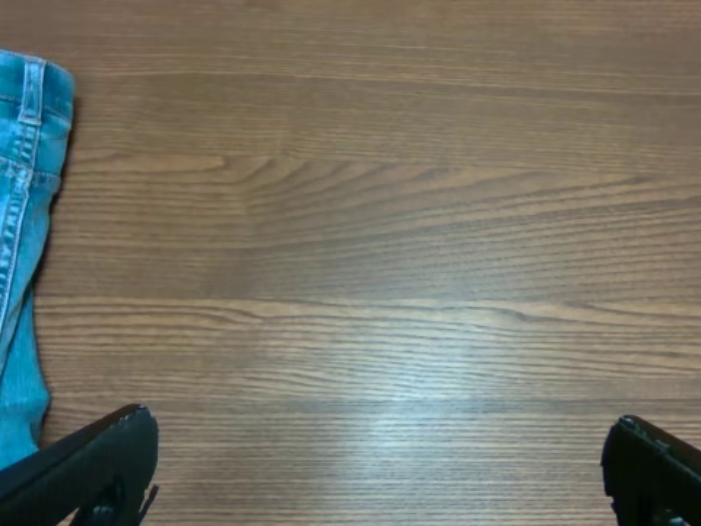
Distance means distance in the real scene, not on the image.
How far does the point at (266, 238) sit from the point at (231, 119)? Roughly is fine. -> 12 cm
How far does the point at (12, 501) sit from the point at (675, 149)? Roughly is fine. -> 51 cm
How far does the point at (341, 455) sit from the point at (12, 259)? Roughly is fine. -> 25 cm
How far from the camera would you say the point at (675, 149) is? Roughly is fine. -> 42 cm
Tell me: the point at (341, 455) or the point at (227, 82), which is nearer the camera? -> the point at (341, 455)
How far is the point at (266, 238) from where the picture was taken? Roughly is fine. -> 37 cm
